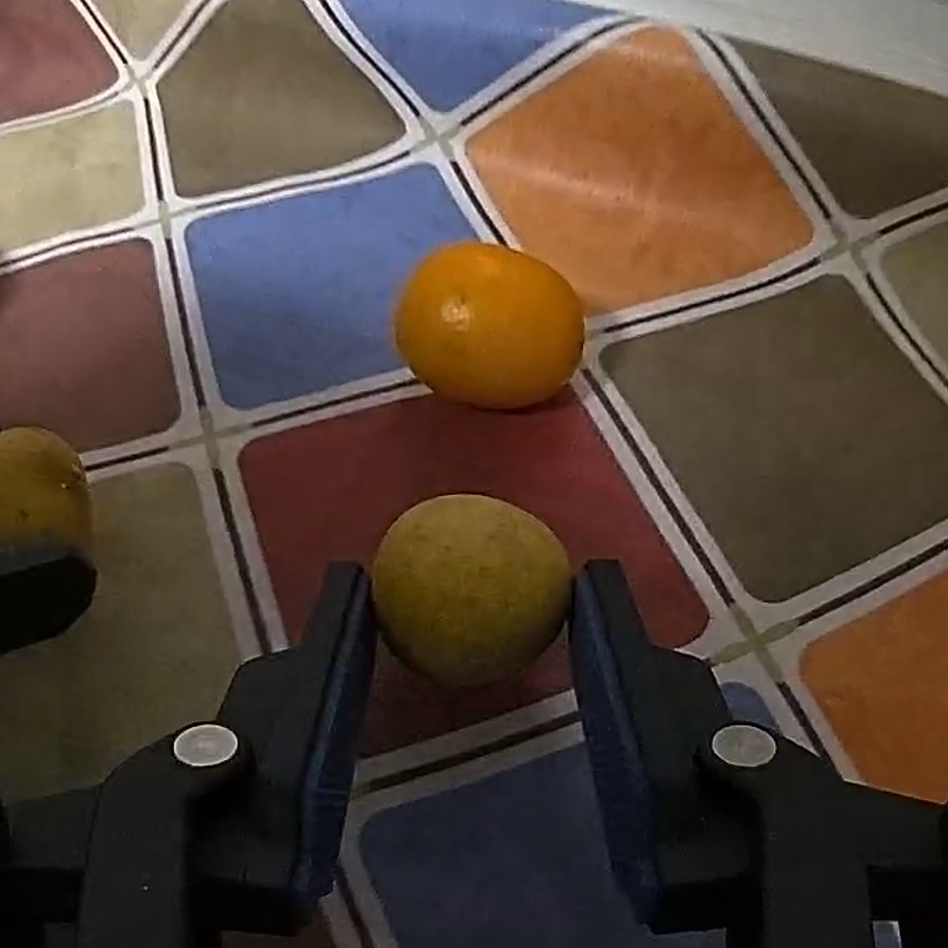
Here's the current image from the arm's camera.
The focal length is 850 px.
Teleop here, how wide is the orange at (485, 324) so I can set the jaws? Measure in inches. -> 1.4 inches
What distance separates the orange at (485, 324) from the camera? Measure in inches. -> 6.1 inches
